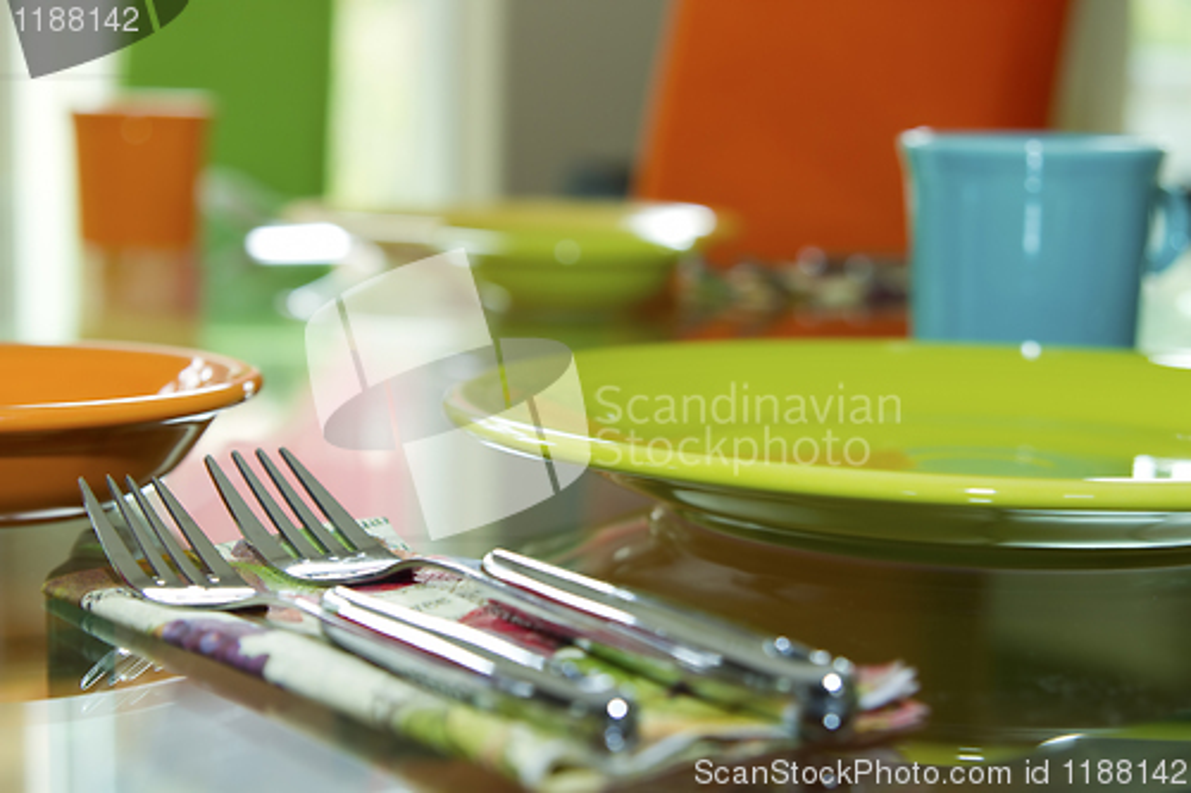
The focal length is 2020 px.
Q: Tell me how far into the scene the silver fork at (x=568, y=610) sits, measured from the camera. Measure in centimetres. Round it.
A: approximately 44 centimetres
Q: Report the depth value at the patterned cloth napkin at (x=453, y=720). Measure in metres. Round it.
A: approximately 0.40 metres
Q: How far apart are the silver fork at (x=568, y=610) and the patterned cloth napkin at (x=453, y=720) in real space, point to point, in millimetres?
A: approximately 53 millimetres
